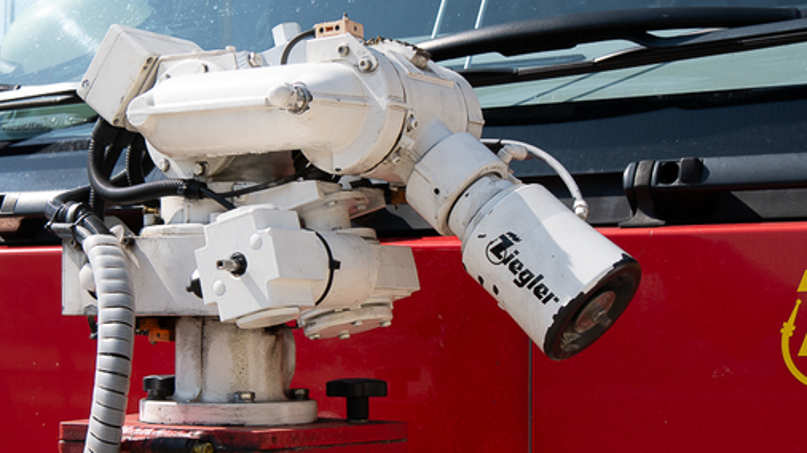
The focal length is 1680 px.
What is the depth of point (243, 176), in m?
2.05
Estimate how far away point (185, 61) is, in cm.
204.0
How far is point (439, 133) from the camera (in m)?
1.96
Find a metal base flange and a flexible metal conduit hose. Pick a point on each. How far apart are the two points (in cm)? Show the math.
Metal base flange: at (228, 413), depth ≈ 196.5 cm
Flexible metal conduit hose: at (106, 418), depth ≈ 189.5 cm
Difference in the image plane ≈ 13.5 cm
Depth difference = 196.5 - 189.5 = 7.0 cm
Total distance = sqrt(difference in the image plane^2 + depth difference^2) = sqrt(13.5^2 + 7.0^2) = 15.2 cm
